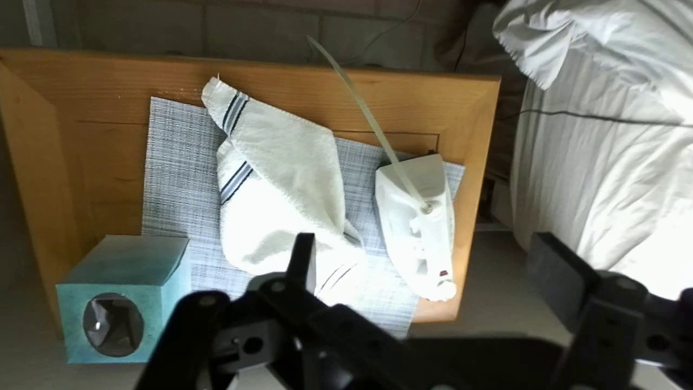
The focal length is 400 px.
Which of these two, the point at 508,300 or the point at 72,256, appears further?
the point at 508,300

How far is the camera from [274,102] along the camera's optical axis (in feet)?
1.735

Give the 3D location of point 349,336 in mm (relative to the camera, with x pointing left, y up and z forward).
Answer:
(0, -31, 88)

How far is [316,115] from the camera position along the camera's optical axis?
0.544m

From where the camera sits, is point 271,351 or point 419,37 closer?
point 271,351

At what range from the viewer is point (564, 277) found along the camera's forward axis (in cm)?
13.3

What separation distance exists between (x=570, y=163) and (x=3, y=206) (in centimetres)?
95.5

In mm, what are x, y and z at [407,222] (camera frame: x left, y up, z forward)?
(-82, -35, 559)

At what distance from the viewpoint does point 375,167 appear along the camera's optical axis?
583 mm

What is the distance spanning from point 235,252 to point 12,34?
2.529 feet

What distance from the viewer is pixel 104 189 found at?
54.0 cm

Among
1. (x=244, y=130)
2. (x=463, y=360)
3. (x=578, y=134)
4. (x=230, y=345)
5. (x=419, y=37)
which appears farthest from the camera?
(x=419, y=37)

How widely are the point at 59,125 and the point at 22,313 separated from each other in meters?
0.346

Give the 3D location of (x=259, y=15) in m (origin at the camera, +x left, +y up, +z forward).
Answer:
(0.233, 0.475, 1.034)

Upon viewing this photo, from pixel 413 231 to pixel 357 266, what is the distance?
115 mm

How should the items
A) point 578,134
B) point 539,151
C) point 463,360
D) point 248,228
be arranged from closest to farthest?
1. point 463,360
2. point 248,228
3. point 578,134
4. point 539,151

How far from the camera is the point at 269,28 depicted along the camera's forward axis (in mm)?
1049

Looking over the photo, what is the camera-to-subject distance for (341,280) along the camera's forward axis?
0.630 m

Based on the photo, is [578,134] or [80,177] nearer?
[80,177]

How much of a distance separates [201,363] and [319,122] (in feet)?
1.584

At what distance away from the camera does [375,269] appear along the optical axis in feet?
2.130

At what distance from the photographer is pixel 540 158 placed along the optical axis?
2.640 feet

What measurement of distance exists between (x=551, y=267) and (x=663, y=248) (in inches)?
26.57
